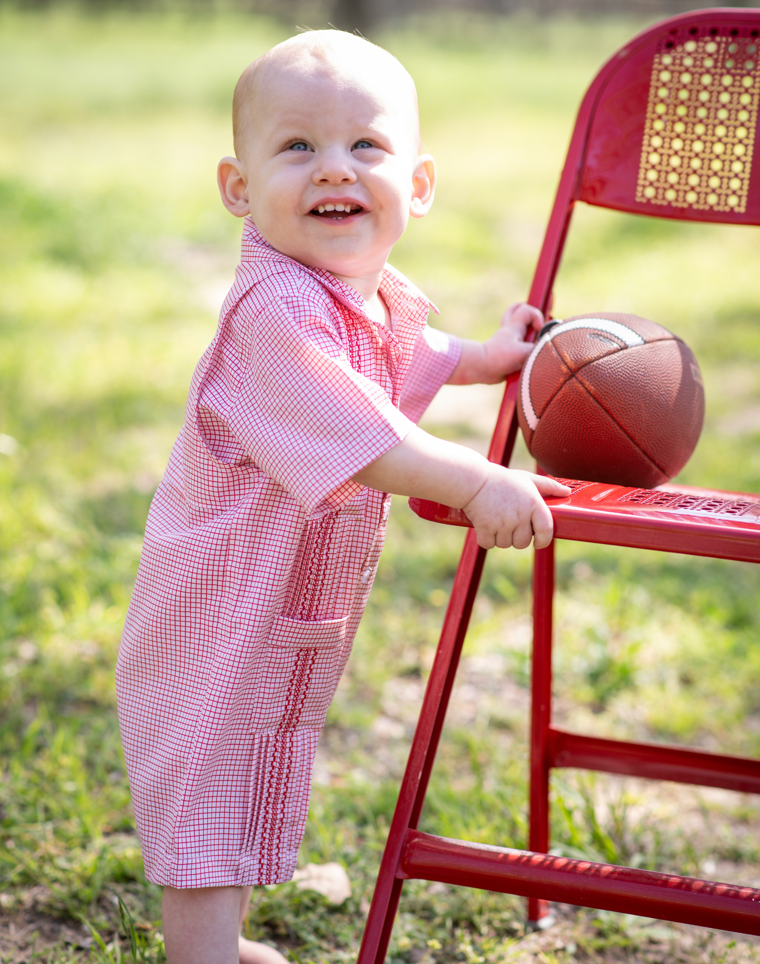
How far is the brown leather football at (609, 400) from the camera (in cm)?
202.7
